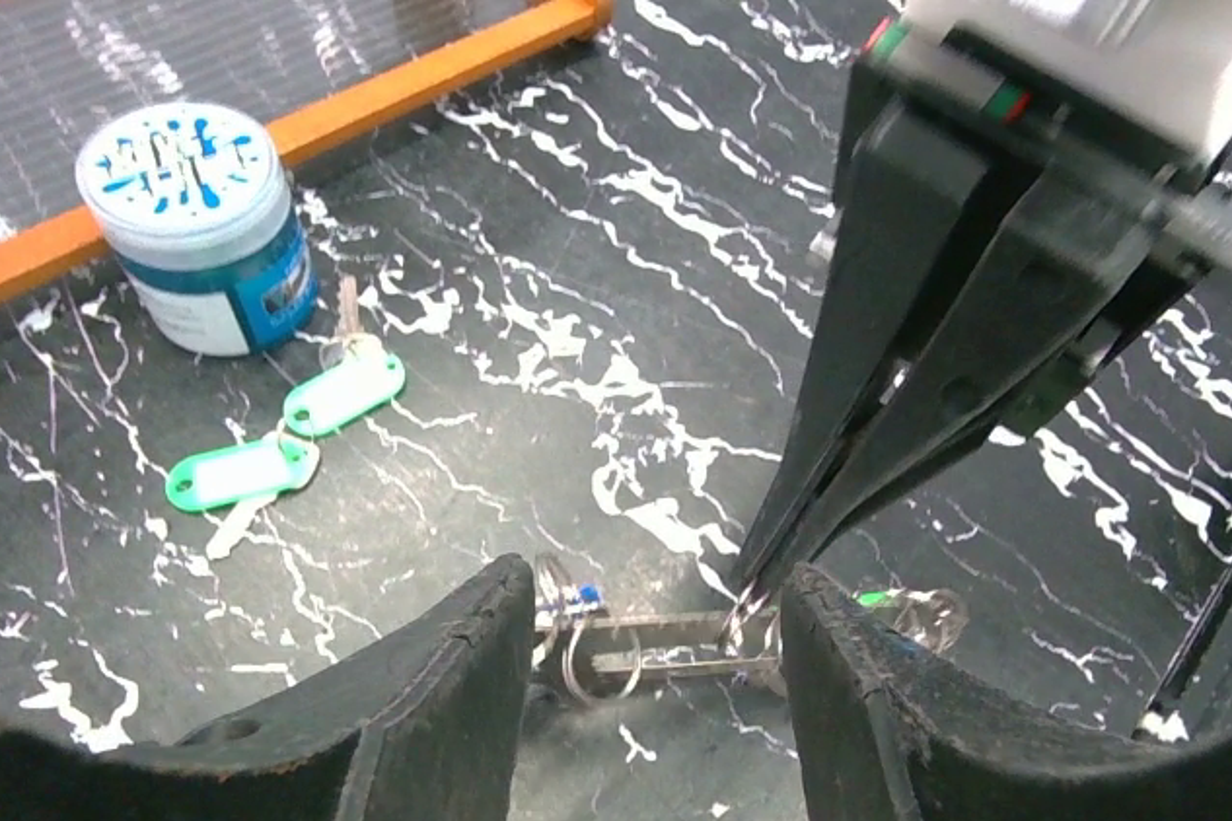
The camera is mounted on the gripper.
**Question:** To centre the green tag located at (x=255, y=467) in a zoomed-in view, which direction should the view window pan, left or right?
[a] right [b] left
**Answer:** [b] left

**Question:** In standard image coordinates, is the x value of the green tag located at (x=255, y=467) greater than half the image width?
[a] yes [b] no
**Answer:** [b] no

